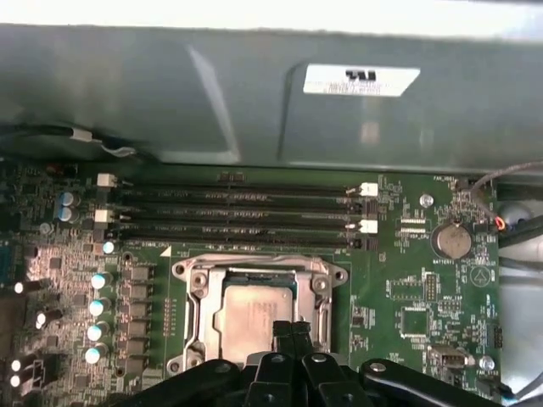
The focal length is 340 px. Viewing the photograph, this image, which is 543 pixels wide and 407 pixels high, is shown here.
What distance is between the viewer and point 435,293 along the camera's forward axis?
0.652 ft

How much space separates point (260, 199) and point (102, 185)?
0.293 feet

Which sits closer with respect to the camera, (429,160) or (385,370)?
(385,370)

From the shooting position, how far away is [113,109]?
0.437 feet

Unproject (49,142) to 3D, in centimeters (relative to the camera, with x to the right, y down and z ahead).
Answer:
(-11.2, -3.3, 17.0)

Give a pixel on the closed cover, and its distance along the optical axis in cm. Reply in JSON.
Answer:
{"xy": [197, 281], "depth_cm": 19.3}

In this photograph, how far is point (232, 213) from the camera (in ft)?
0.659

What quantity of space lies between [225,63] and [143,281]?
0.148 meters

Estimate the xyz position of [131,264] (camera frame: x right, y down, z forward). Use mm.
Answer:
(-82, 34, 199)

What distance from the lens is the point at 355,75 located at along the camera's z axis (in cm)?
9.3

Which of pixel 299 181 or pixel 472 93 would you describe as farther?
pixel 299 181

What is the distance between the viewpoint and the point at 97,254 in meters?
0.199

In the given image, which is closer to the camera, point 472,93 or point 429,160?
point 472,93

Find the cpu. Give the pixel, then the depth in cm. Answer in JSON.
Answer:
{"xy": [246, 319], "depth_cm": 18.9}

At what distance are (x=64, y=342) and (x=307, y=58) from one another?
206mm

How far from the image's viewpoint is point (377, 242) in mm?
204

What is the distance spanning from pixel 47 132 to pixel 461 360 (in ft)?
0.787

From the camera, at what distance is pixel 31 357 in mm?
190

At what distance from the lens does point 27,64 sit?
0.098 m
